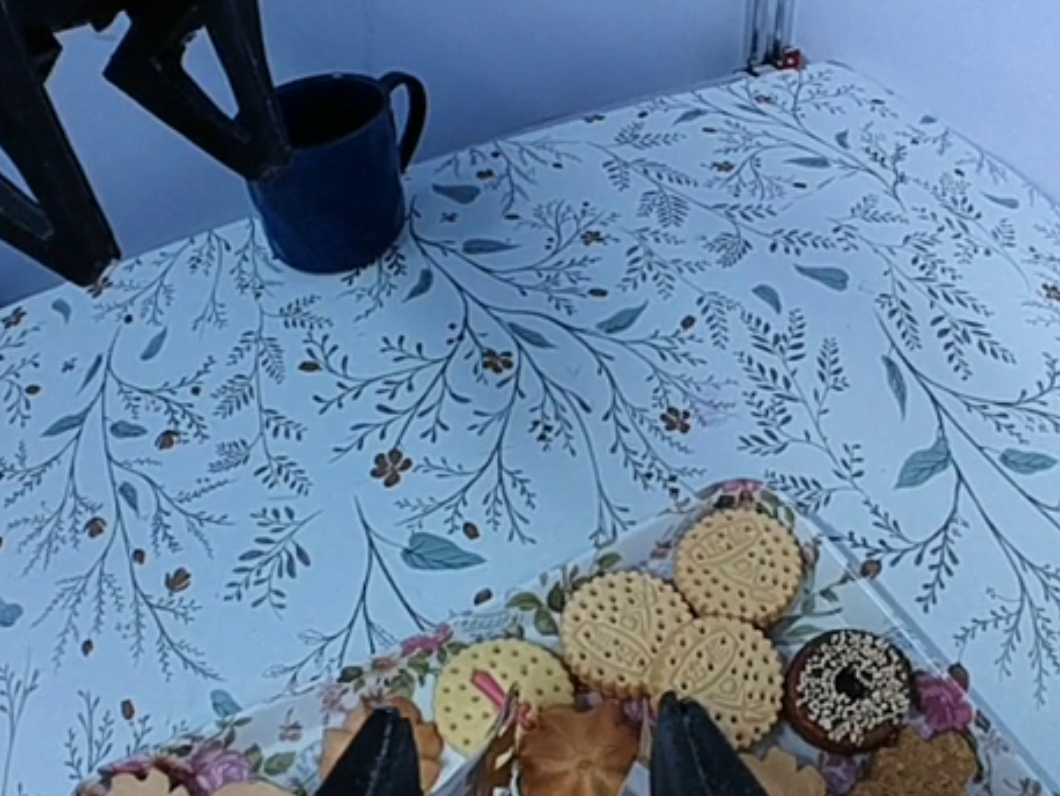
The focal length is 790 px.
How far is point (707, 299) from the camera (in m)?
0.399
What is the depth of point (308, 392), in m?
0.369
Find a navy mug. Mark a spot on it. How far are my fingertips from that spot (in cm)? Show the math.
Where the fingertips would meet: pixel (536, 739), depth: about 9.3 cm
Navy mug: pixel (329, 211), depth: about 40.2 cm
Ahead = object depth - fingertip depth = 40.2 - 9.3 = 30.9 cm
Right of the fingertips: about -10.4 cm
Down from the fingertips: about -11.8 cm
Straight-line distance = sqrt(ahead^2 + right^2 + down^2) = sqrt(30.9^2 + (-10.4)^2 + (-11.8)^2) = 34.7 cm
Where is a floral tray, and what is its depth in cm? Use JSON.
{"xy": [274, 739], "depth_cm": 24.4}
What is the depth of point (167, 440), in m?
0.352
